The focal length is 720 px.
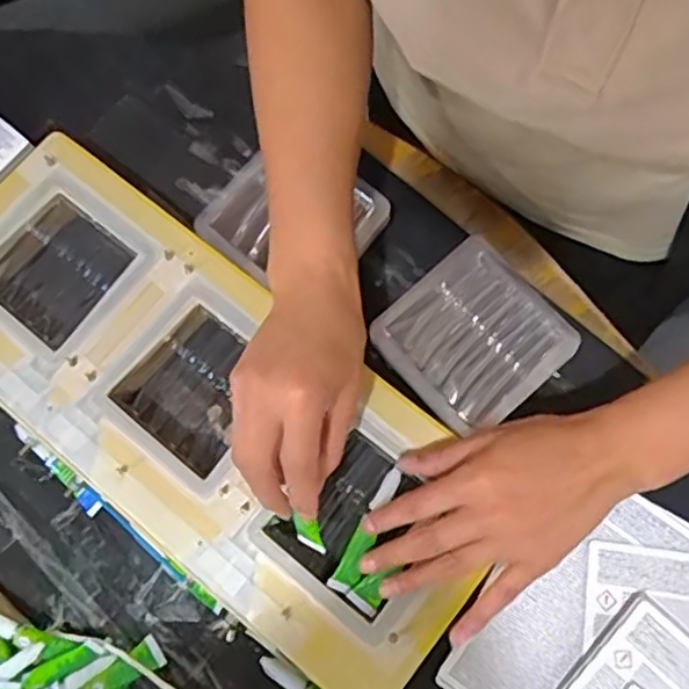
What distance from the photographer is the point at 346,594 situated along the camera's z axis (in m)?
0.44

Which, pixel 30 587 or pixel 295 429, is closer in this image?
pixel 295 429

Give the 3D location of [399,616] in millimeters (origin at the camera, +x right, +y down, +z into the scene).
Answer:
(33, 163, 430)

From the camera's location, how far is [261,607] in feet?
1.41

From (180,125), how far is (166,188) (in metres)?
0.06

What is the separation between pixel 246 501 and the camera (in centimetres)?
45.0

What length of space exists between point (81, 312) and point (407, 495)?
260 mm

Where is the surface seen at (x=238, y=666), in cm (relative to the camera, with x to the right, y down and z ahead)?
(-6.7, 20.5, 45.6)

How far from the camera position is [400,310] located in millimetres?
483

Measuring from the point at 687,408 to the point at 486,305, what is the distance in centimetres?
14.9

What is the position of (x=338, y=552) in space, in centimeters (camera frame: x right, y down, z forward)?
(-0.4, 13.1, 45.3)

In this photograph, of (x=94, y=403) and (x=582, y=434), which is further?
(x=94, y=403)

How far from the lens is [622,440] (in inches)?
15.48

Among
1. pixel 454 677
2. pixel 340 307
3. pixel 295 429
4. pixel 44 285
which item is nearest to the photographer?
pixel 295 429

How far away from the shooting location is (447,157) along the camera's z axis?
1.781 feet

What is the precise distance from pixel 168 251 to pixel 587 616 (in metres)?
0.36

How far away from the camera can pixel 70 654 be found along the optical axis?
1.458 ft

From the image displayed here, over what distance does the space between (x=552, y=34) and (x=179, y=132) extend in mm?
348

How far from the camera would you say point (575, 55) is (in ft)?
0.95

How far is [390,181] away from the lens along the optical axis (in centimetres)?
53.1

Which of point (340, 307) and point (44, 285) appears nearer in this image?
point (340, 307)

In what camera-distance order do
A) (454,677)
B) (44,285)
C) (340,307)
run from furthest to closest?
(44,285), (454,677), (340,307)

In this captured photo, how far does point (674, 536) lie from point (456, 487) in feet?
0.56
